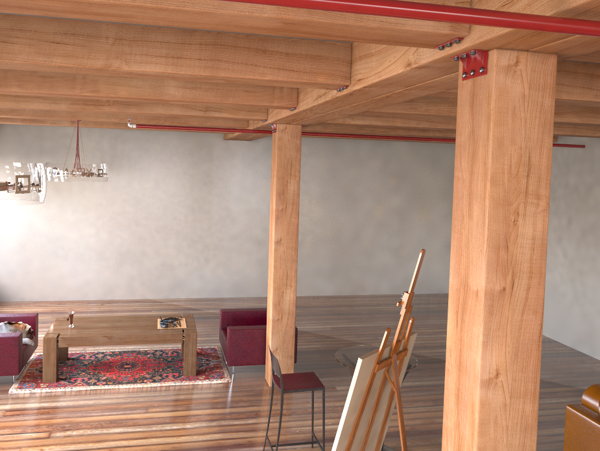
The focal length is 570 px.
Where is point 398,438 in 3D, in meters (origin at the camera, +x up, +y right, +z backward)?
(-2.05, 0.95, -5.68)

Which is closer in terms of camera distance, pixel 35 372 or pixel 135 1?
pixel 135 1

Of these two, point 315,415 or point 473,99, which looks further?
point 315,415

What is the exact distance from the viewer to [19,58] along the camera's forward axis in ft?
10.5

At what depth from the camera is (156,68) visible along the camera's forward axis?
3.39 metres

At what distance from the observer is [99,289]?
10786mm

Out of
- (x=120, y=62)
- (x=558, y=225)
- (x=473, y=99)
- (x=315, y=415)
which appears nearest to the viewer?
(x=473, y=99)

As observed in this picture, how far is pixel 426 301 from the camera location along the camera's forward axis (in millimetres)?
11632

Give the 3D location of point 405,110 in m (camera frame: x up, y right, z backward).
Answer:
(1.07, 0.99, -5.35)

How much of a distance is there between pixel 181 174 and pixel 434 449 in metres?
7.15

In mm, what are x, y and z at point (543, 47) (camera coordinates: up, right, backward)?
(706, 968, -2269)

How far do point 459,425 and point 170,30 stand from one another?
264 centimetres

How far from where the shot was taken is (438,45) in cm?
246

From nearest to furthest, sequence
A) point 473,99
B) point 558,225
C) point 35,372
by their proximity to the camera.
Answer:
point 473,99 → point 35,372 → point 558,225

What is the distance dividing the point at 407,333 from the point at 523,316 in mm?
1151

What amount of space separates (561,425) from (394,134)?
4.35 m

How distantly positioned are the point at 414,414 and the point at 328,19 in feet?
16.7

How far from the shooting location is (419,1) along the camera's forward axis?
220 cm

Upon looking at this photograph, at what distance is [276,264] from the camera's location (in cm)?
672

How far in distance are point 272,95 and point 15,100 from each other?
9.32 ft

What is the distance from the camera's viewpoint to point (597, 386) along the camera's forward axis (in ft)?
17.2

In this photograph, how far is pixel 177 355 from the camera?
7787 mm
